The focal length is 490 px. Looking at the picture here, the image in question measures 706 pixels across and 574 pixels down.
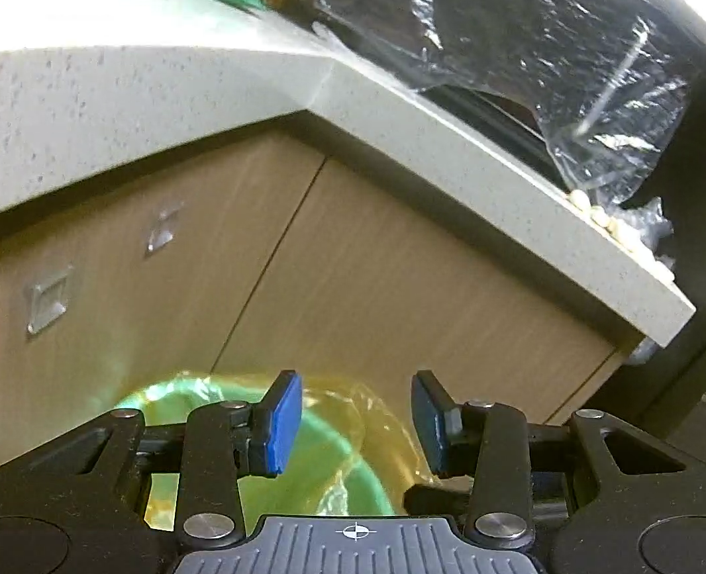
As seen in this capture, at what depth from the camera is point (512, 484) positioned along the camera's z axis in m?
0.071

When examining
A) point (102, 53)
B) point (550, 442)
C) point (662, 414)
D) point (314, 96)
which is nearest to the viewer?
point (550, 442)

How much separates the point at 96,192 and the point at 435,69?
1.427 feet

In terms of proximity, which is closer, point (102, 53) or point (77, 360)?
point (102, 53)

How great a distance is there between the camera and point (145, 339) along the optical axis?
38.0 cm

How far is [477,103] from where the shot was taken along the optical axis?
546 millimetres

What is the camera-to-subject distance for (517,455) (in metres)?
0.081

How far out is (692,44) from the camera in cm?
43.4

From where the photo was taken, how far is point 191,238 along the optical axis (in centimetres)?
36.9

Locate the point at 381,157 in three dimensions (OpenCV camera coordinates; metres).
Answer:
(0.025, -0.115, 0.428)

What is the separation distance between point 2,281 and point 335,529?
0.179 m

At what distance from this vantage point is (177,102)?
0.191 metres

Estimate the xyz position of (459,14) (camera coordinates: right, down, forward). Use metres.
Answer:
(0.121, -0.305, 0.487)

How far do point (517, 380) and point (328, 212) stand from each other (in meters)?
0.260

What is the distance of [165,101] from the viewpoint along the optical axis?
7.11 inches

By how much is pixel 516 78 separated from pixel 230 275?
38.0 cm

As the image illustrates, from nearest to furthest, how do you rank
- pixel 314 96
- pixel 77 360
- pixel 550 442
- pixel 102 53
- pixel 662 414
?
1. pixel 550 442
2. pixel 102 53
3. pixel 77 360
4. pixel 314 96
5. pixel 662 414

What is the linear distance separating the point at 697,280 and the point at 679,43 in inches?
11.13

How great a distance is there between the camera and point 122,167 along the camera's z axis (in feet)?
0.706

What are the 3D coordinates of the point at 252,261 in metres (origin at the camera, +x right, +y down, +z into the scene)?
(-0.102, -0.025, 0.493)

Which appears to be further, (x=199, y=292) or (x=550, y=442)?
(x=199, y=292)

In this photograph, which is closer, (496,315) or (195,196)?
(195,196)

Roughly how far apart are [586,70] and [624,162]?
12.1 cm
